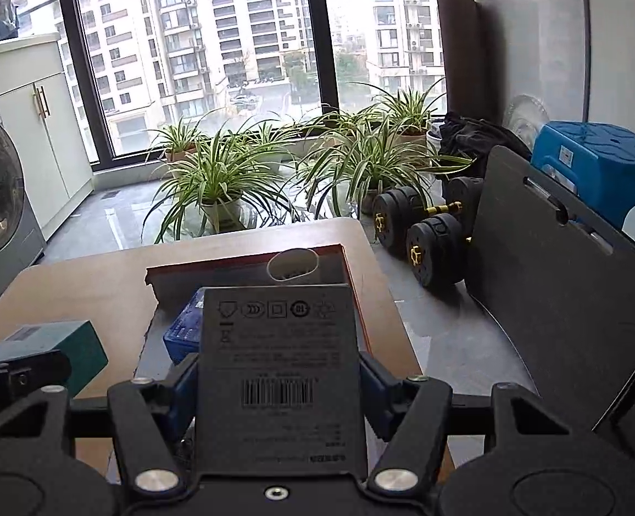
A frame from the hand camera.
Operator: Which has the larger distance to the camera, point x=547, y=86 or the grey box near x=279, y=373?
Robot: Point x=547, y=86, I'd say.
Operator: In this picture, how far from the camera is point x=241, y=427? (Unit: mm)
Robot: Somewhere near 111 millimetres.
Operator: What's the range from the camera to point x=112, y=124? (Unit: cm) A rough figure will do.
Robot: Approximately 186 centimetres.
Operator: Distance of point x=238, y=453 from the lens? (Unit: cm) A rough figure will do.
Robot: Approximately 11 centimetres.
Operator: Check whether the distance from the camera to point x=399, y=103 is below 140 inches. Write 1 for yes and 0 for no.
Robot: 1
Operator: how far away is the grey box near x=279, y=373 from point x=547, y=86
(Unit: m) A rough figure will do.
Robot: It comes to 1.49 metres.
